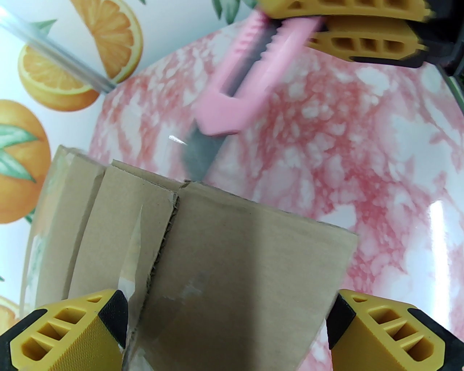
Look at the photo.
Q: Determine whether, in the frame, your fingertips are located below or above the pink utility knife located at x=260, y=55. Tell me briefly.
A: In the frame, the fingertips are below the pink utility knife located at x=260, y=55.
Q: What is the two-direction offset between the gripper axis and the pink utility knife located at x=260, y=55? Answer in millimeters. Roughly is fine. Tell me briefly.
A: You'd move 19 mm to the right and 89 mm up.
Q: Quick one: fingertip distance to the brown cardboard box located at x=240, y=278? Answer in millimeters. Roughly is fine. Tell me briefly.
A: 22 mm.
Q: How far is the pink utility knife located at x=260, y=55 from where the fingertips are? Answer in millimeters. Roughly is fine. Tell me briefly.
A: My estimate: 97 mm.
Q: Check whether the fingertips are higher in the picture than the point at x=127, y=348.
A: Yes.
